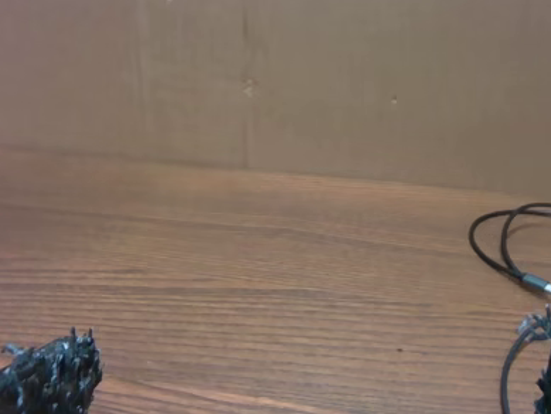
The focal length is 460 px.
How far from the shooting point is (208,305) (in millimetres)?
396

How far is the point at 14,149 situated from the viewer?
724 millimetres

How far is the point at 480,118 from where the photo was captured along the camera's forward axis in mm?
560

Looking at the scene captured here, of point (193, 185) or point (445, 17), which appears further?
point (193, 185)

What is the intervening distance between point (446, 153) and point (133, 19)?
1.452 feet

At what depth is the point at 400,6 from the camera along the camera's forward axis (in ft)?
1.722

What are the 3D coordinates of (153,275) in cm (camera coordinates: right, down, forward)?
(-10.9, 6.2, 43.5)

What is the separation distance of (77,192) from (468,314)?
0.473 m

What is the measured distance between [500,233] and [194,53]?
43.9cm

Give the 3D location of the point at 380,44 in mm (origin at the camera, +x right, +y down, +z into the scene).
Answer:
(129, -200, 549)

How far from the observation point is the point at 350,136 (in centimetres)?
60.8

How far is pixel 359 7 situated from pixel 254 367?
42.2 centimetres

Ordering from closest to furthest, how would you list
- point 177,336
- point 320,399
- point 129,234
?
1. point 320,399
2. point 177,336
3. point 129,234

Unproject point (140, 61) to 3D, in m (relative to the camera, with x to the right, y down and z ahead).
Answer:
(-0.177, -0.194, 0.626)

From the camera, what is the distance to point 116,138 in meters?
0.685

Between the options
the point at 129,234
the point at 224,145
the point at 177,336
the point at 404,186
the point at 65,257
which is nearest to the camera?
the point at 177,336

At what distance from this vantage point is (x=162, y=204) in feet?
1.851

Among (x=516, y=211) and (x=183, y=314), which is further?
(x=516, y=211)

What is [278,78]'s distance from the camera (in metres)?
0.595

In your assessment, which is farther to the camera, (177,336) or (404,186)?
(404,186)

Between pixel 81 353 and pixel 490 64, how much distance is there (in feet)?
1.857

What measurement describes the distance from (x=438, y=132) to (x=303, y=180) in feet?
0.621

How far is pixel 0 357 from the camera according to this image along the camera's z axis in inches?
13.80
